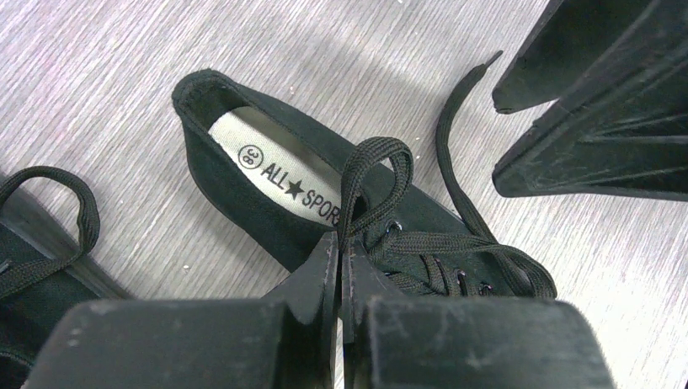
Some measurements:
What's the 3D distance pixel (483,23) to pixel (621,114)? The distance from pixel (483,23) to pixel (621,114) is 17.2 cm.
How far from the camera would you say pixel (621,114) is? Pixel (621,114) sits 9.9 cm from the camera.
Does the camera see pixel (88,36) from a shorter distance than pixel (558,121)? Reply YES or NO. NO
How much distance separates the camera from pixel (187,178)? The photo places pixel (187,178) at a depth of 20.4 cm.
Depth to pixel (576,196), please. From where the picture was taken, pixel (576,196) is about 23.7 cm away.
